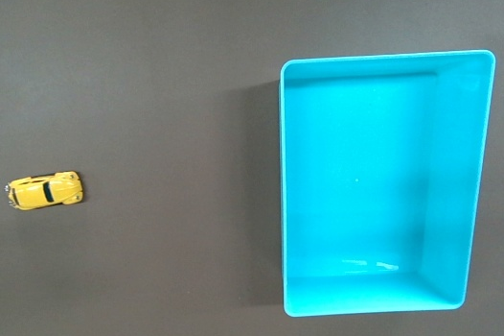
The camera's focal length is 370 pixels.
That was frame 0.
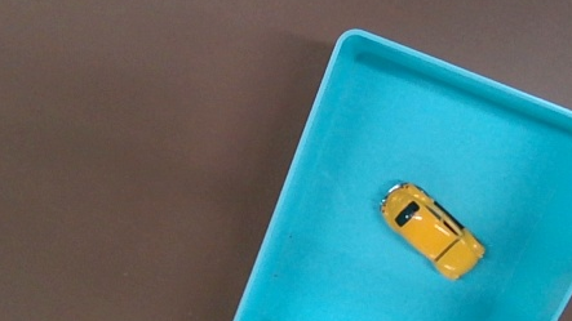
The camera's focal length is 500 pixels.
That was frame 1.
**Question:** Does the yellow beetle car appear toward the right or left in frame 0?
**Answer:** left

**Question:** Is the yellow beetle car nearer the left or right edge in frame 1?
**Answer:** right

